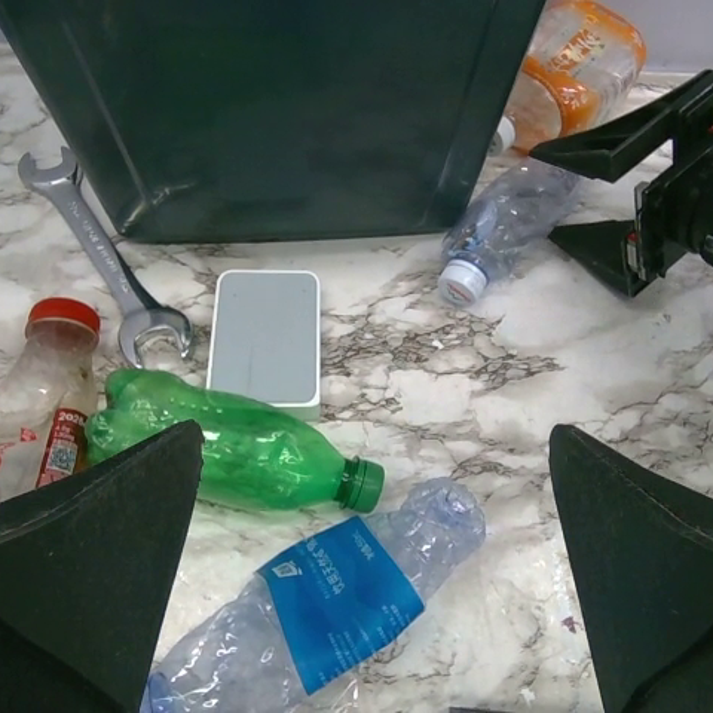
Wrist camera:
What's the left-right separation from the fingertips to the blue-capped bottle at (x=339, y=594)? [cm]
Roughly 2.3 cm to the left.
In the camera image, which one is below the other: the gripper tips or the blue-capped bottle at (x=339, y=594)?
In the camera image, the blue-capped bottle at (x=339, y=594) is below the gripper tips.
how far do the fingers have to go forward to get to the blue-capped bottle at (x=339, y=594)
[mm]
I'd say 13 mm.
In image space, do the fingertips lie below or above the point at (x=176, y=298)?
In the frame, the fingertips are below the point at (x=176, y=298).
